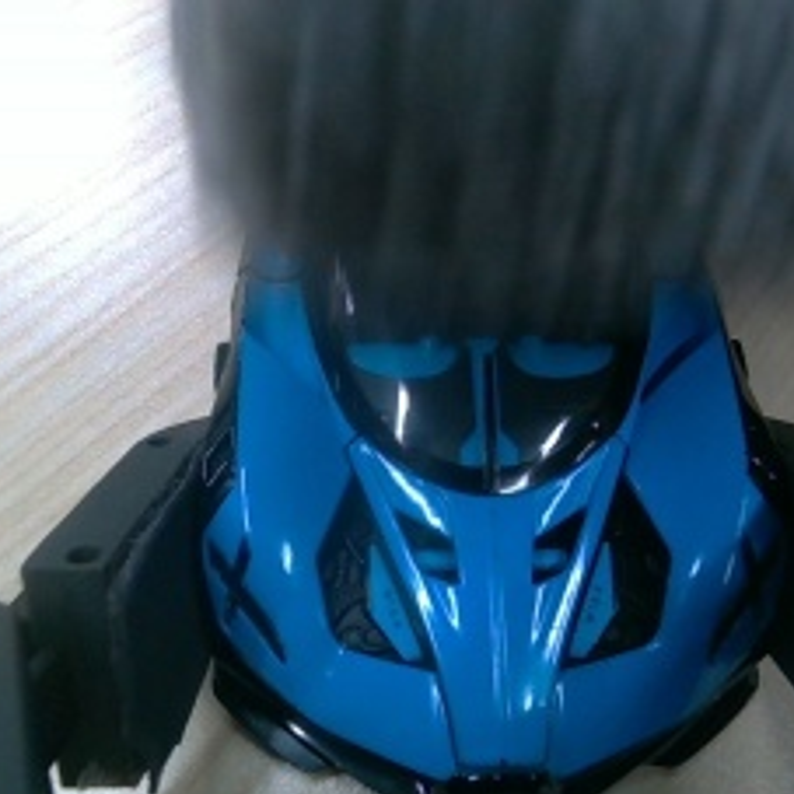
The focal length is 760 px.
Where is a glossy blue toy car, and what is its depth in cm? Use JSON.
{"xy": [494, 522], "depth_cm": 7.7}
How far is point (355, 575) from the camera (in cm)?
7.7
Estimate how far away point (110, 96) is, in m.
0.157
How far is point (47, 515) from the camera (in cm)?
11.0
